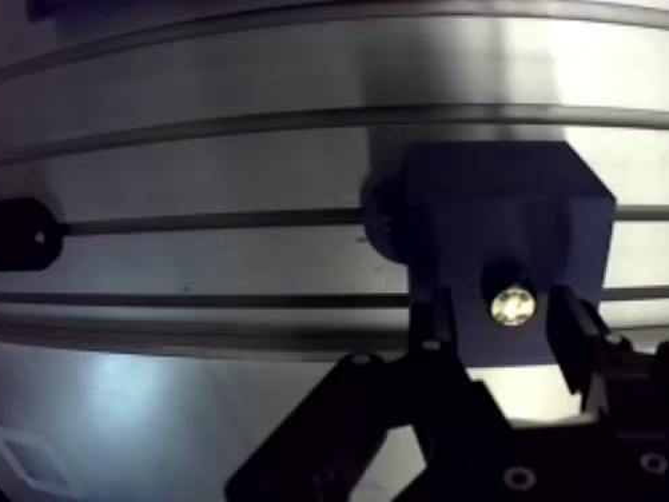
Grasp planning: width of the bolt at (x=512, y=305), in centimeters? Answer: 1.5
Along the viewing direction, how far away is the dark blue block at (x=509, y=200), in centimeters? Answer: 16.9
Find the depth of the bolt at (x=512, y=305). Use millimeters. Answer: 178
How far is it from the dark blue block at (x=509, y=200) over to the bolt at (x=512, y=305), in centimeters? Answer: 3.7
